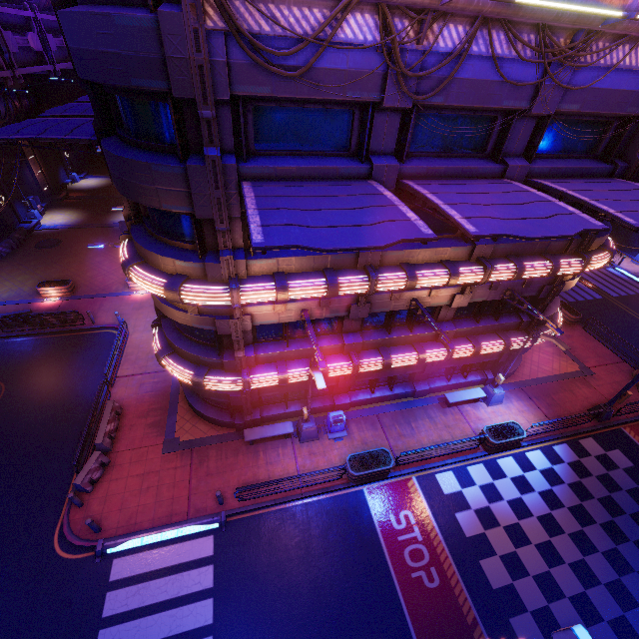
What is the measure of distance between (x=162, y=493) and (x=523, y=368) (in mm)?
22782

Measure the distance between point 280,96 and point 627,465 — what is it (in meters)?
23.9

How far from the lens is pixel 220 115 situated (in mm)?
8578

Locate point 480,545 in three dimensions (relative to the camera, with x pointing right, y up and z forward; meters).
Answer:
(6.97, -9.77, 13.80)

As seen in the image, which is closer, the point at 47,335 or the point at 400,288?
the point at 400,288

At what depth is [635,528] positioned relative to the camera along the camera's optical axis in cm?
1472

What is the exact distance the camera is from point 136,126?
9.21 metres

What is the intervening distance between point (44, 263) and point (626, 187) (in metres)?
38.8

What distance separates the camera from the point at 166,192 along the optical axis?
30.4 ft

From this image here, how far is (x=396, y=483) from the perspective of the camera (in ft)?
51.2

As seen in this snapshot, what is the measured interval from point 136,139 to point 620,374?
3038cm

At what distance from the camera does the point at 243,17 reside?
276 inches

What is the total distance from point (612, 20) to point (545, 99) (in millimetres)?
1840

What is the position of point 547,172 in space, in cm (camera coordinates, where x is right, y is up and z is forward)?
(833, 538, 1166)

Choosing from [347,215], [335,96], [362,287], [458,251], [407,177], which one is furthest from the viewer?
[458,251]

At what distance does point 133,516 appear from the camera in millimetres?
13641

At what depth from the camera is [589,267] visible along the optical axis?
1449 cm

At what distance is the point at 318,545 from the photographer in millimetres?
13422

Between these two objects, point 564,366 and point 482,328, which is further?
point 564,366

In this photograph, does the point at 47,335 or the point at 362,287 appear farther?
the point at 47,335

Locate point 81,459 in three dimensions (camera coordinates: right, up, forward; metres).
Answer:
(-11.42, -6.73, 15.33)

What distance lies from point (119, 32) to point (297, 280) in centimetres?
753

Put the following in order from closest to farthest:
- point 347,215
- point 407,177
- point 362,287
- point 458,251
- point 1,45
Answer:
point 347,215
point 407,177
point 362,287
point 458,251
point 1,45
